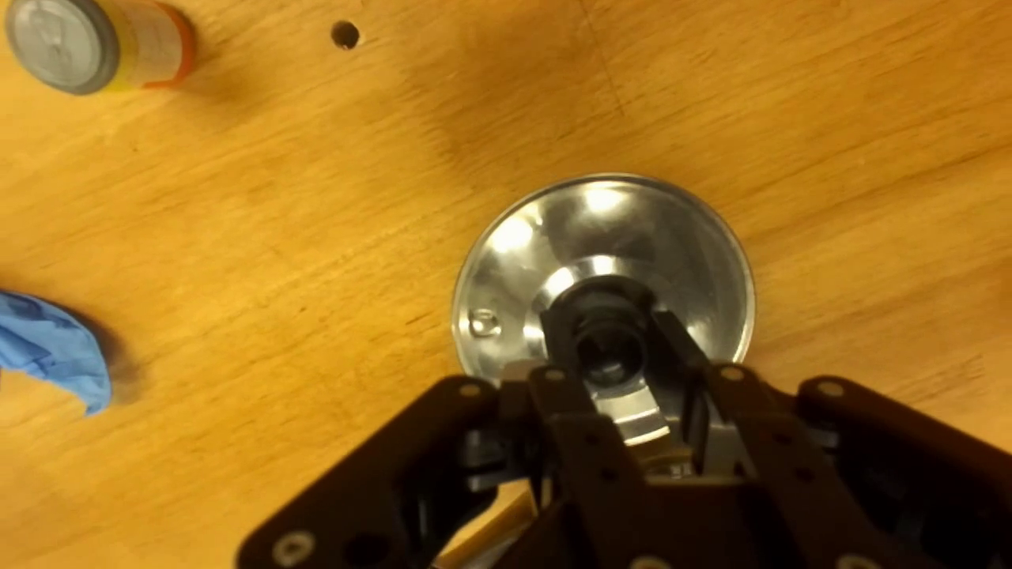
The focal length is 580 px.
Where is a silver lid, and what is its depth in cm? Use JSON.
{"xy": [609, 224], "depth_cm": 17.2}
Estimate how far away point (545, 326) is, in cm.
15.8
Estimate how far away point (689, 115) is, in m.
0.21
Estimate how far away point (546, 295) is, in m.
0.18
